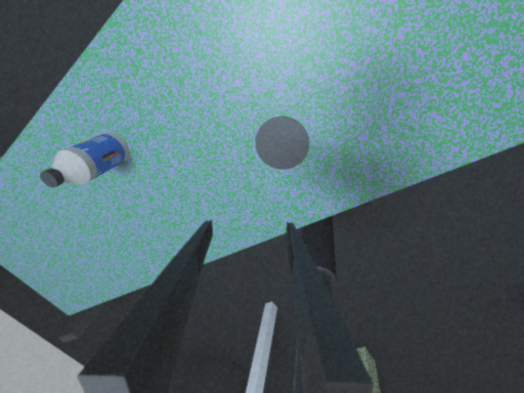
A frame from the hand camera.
Where is pixel <475, 88> left-right relative to the gripper fingers, and how far?
a. 30.7 cm right
b. 30.7 cm left
Answer:
a
How far is it from the fingertips to the coaster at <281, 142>?
a. 15.7 cm
b. 29.4 cm
Answer:
b
Project the fingertip-to-bottle vector onto the approach axis: how long is it?
a. 26.0 cm
b. 17.3 cm
Answer:
a
